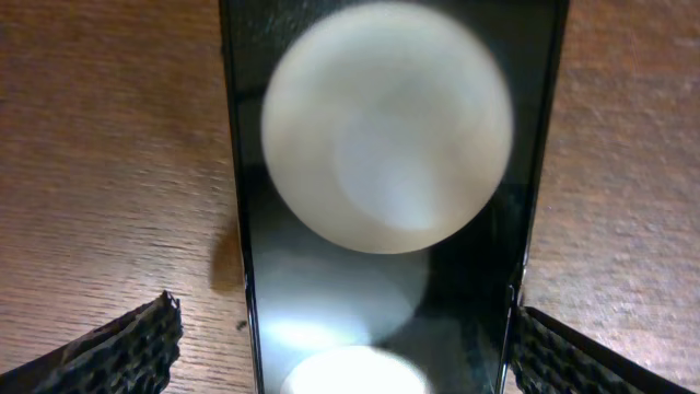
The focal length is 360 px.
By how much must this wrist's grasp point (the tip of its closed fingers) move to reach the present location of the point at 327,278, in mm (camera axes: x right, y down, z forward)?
(-5, -11, 4)

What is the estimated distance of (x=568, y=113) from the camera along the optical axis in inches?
3.29

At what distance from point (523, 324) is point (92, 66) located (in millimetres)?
133

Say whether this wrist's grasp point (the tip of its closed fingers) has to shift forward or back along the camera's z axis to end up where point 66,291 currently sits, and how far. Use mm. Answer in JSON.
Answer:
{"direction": "forward", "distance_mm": 20}

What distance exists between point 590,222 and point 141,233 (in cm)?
12.5

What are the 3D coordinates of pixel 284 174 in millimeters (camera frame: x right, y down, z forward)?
(-17, -6, 91)

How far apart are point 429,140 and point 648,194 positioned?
5.6cm

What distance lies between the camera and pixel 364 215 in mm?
91

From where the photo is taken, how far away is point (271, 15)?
3.19 inches

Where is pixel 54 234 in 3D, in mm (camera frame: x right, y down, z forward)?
(-92, 11, 109)

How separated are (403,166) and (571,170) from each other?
0.04m

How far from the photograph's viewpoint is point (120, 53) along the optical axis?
3.59 inches

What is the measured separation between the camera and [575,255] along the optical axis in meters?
0.09

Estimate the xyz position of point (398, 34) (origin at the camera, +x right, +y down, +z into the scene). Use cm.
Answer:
(1.1, -3.6, 7.7)

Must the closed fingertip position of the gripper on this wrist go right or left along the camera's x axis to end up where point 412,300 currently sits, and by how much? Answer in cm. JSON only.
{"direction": "right", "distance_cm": 1.8}

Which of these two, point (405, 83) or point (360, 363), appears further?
point (360, 363)

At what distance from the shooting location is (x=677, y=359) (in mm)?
98

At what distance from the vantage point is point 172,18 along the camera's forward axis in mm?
87

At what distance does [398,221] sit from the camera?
0.297ft

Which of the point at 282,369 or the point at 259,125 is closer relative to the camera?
the point at 259,125

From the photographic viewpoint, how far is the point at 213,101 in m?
0.09

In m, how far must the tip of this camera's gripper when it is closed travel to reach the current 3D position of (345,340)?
0.01

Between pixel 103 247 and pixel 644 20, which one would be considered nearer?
pixel 644 20

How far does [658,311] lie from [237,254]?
0.384 feet

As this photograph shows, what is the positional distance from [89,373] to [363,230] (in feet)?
0.21
